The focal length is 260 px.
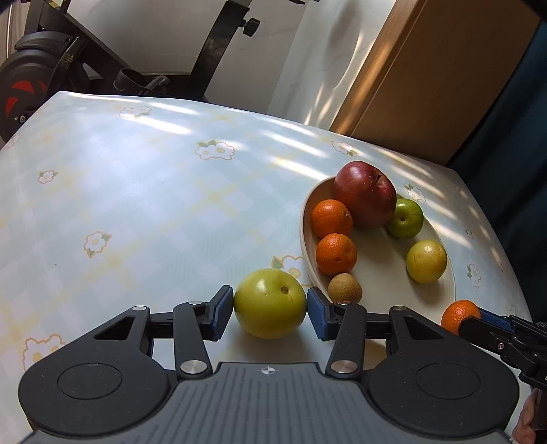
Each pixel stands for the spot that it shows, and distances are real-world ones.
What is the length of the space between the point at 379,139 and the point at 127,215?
46.2cm

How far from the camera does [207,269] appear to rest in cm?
19.2

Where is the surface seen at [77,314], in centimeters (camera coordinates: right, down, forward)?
(-13.7, 5.9, 13.7)

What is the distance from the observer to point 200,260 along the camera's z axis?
19.4 cm

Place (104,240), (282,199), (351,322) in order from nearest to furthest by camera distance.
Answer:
(351,322)
(104,240)
(282,199)

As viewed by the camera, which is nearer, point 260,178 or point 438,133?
point 260,178

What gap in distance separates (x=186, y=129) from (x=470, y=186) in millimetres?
678

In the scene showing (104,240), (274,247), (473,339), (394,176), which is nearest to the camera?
(473,339)

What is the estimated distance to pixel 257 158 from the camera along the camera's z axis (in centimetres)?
28.9

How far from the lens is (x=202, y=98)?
64.7 centimetres

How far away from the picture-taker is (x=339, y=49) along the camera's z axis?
0.469 metres

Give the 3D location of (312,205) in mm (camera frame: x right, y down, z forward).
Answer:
(40, -24, 233)

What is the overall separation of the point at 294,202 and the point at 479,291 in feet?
1.027

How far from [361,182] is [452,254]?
21.6 cm

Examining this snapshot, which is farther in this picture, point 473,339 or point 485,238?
point 485,238

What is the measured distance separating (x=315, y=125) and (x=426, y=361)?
620 millimetres

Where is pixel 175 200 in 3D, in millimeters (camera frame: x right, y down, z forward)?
(-85, -28, 220)

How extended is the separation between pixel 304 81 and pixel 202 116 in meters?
0.489

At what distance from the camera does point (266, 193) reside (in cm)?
25.8

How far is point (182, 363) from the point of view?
2.43 inches

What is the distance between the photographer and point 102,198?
19.6cm

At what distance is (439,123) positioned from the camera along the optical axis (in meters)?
0.417

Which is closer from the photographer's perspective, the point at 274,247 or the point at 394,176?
the point at 274,247
